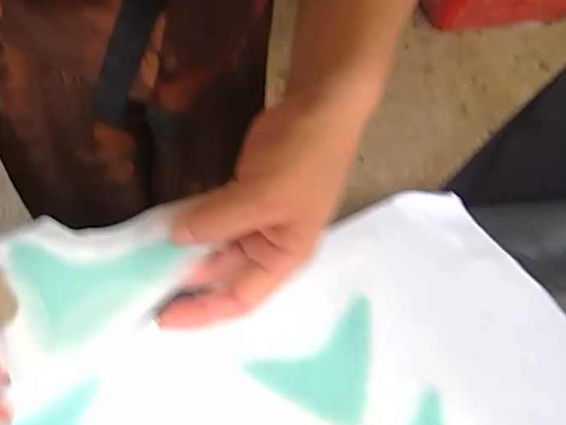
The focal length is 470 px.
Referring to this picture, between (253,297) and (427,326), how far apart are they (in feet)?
0.652

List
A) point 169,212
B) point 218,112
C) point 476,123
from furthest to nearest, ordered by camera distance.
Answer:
point 476,123
point 218,112
point 169,212

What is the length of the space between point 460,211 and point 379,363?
15.9cm

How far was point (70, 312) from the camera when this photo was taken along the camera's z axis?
0.237 m

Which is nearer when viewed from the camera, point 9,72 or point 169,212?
point 169,212

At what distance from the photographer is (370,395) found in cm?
37.1

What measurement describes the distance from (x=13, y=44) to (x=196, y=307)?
310 mm

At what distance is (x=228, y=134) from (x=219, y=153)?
41mm

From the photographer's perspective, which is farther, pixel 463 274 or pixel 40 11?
pixel 463 274

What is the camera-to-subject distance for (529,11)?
1992mm

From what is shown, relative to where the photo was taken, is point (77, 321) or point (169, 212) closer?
point (77, 321)

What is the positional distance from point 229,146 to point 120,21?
25.9 cm

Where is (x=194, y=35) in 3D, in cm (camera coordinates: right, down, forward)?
(-7.6, -15.2, 38.7)

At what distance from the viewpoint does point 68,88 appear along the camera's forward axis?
42.6cm

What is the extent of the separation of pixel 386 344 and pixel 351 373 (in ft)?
0.125

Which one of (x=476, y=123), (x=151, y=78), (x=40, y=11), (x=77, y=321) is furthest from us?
(x=476, y=123)

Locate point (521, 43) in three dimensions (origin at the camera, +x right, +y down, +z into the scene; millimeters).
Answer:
(915, -672, 1994)

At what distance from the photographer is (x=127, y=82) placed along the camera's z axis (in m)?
0.407

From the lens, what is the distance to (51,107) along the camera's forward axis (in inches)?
17.22

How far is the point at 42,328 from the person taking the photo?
9.07 inches

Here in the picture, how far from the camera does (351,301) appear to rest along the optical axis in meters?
0.403

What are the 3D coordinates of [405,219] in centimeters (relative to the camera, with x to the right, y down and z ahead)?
(10.5, 0.5, 44.6)

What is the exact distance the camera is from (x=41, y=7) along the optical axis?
1.153 ft
